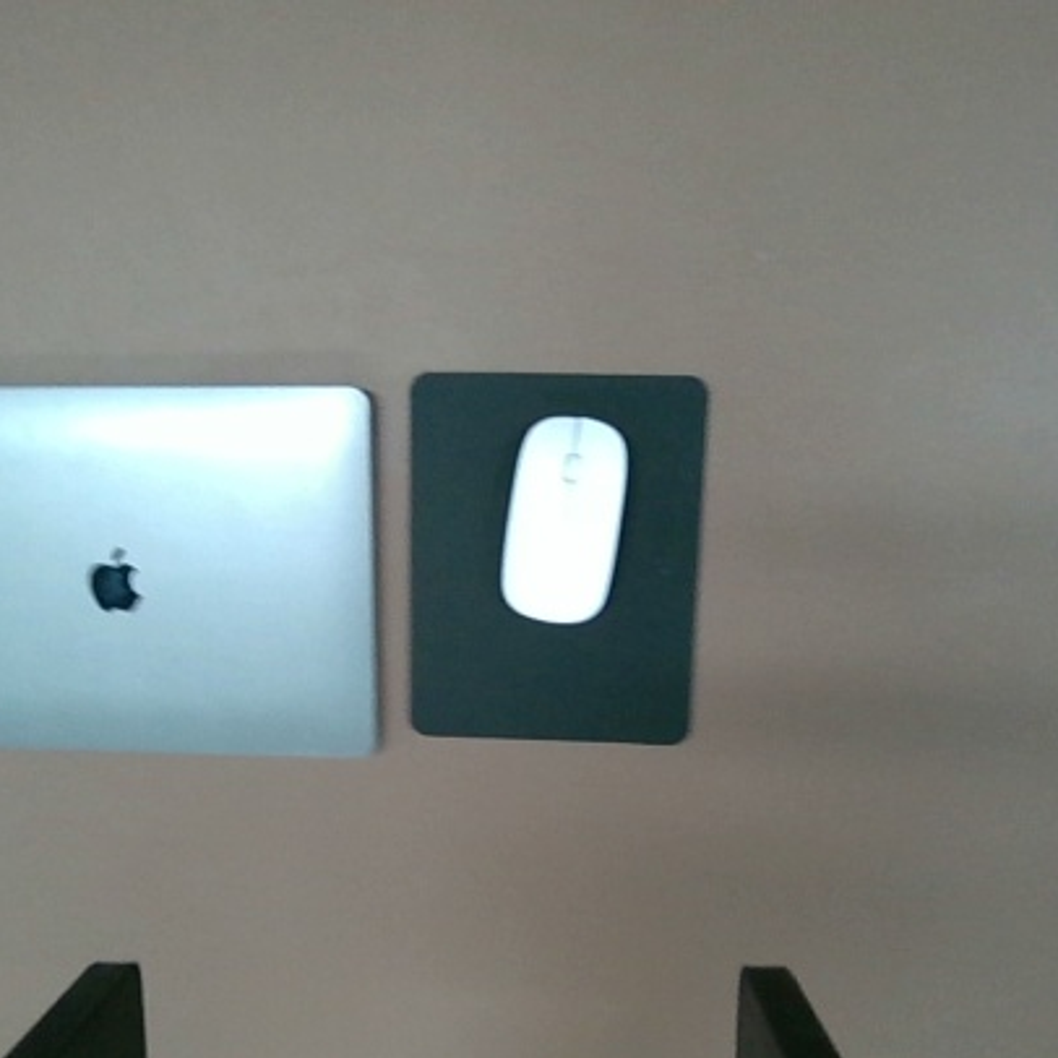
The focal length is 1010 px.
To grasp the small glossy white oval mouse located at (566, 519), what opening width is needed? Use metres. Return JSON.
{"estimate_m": 0.061}

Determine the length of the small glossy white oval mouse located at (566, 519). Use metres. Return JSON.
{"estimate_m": 0.112}

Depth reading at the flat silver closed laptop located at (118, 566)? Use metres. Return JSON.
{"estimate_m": 0.580}

